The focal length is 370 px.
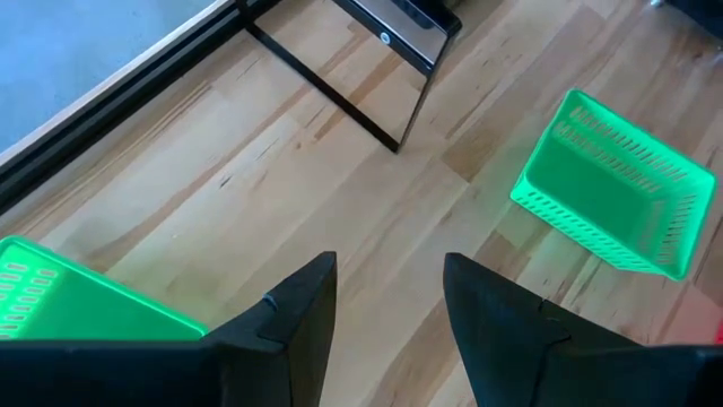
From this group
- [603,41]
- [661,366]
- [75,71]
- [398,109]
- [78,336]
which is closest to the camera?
[661,366]

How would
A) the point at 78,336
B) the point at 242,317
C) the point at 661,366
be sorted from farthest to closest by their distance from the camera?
the point at 78,336 > the point at 242,317 > the point at 661,366

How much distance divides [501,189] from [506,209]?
0.021 meters

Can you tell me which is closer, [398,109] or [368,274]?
[368,274]

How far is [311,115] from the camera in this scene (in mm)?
354

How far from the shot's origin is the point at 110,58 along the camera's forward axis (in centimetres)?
116.5

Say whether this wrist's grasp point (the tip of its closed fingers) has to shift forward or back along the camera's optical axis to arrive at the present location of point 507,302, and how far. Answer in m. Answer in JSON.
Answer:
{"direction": "back", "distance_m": 0.036}

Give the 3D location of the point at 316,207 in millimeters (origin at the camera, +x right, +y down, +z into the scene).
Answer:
(-42, 0, 330)

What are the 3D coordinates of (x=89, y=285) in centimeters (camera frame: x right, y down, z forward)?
(-21.9, 6.3, 29.0)

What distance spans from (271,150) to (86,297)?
191 mm

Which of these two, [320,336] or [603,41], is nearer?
[320,336]

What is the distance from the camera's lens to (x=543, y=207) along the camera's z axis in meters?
0.329

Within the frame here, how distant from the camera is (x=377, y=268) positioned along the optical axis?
0.322 metres

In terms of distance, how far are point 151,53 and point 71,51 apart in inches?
45.32

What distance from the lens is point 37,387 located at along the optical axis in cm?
3.5

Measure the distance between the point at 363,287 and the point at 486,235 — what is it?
0.125 metres

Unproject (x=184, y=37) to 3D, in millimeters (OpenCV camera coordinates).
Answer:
(-169, -159, 342)

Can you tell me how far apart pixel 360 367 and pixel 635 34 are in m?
0.491

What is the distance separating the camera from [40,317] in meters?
0.279

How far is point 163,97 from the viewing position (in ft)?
1.116

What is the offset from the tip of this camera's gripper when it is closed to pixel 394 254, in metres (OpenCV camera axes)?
(0.017, 0.024, 0.217)

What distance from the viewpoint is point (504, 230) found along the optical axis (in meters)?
0.345

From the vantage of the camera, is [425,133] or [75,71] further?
[75,71]

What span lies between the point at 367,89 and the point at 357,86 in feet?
0.035

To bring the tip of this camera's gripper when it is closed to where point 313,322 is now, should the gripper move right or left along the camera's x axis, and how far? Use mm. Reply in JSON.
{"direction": "left", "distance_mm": 20}

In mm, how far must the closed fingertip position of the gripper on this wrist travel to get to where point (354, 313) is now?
213

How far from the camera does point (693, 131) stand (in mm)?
403
